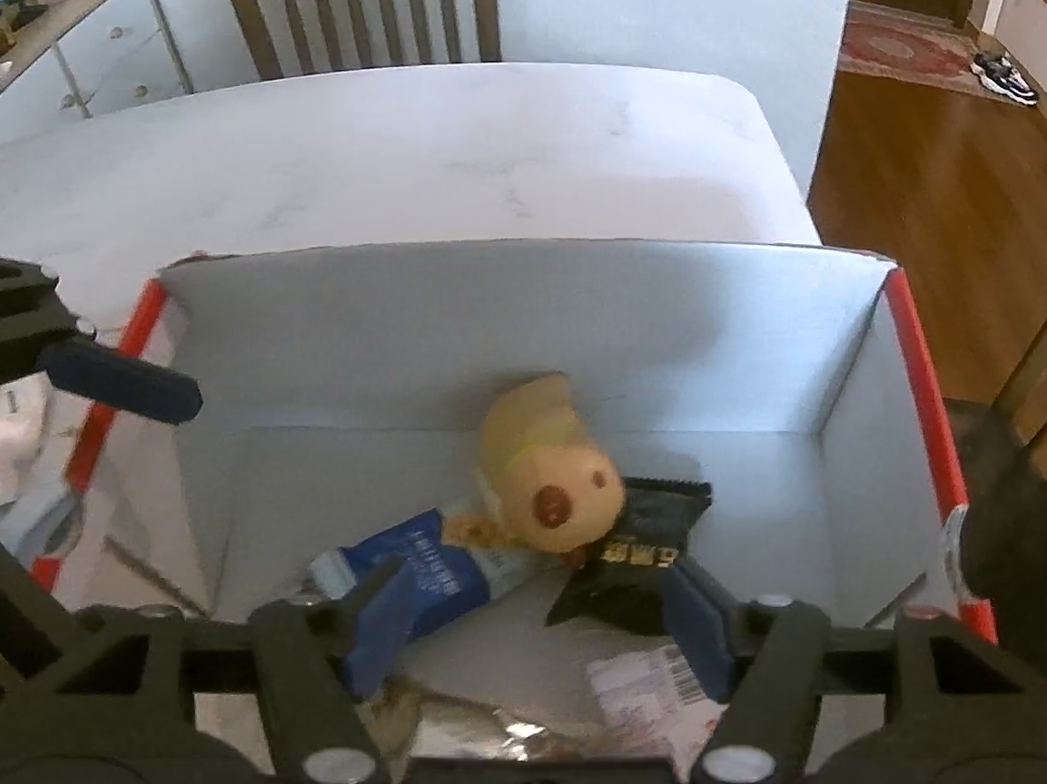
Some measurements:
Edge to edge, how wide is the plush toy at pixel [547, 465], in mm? About 44 mm.
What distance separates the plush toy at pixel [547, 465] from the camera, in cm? That's 22.6 cm.
